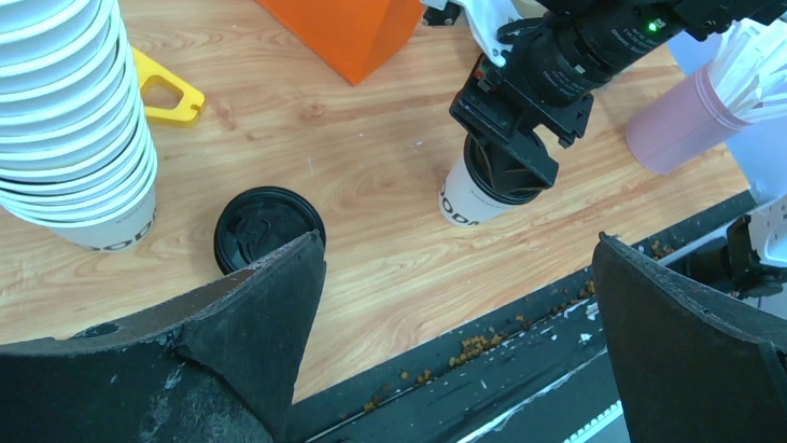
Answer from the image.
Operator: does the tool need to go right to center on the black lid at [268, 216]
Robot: Nope
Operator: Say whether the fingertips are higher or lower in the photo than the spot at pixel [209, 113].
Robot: Lower
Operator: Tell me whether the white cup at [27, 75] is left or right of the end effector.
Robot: Left
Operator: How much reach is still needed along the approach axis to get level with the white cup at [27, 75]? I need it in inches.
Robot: 2.3 in
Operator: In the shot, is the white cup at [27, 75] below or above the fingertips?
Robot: Above
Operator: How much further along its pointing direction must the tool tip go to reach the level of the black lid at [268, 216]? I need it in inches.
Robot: 6.3 in
